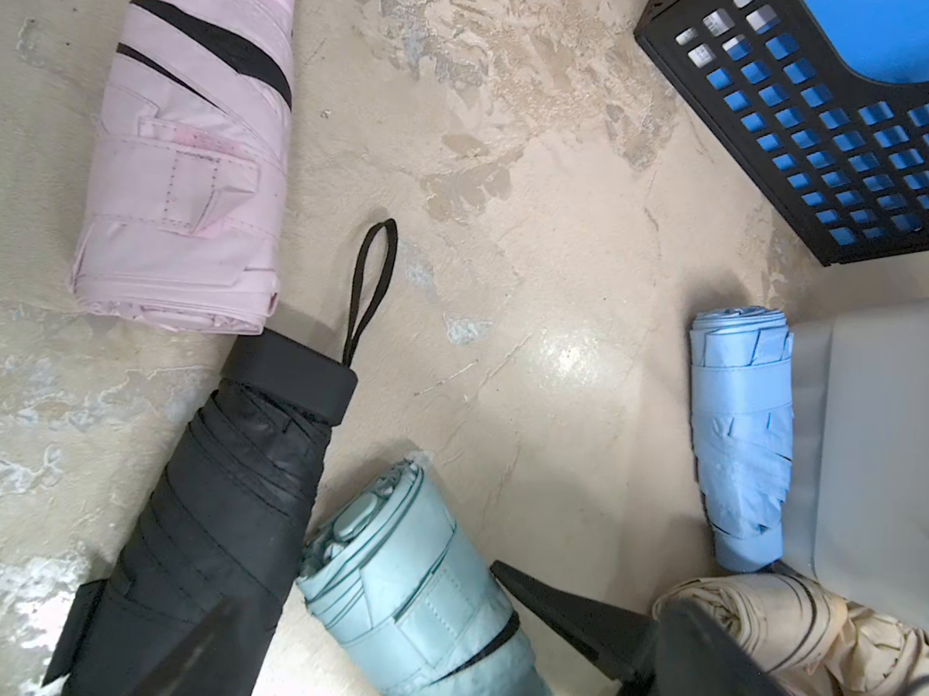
(1) Of the black umbrella at 210,549 or the light blue umbrella at 737,339, which one would someone be wrong to call the one on the left in this photo?
Solution: the light blue umbrella
(2) If the photo were cut vertically halfway between the black umbrella at 210,549 and the light blue umbrella at 737,339, would the light blue umbrella at 737,339 be on the right or left piece?
Solution: right
(3) Towing the light blue umbrella at 737,339 and the black umbrella at 210,549 away from the lens together, is the light blue umbrella at 737,339 the trailing one?
Solution: no
(4) To touch the black umbrella at 210,549, would the camera have to travel farther than the light blue umbrella at 737,339 is from it?
Solution: no
